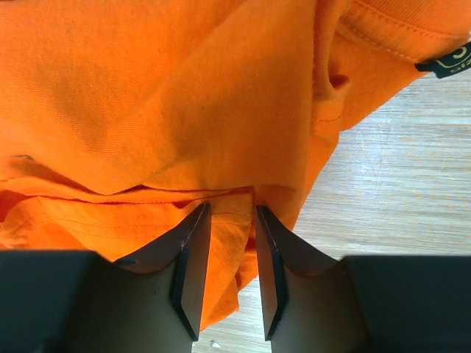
Question: How much lateral travel brings the tool tip in line with the orange cloth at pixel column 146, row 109 in cm? Count right as positive.
Answer: -2.7

Question: i need the depth for the orange cloth
Use cm.
Answer: 9.3

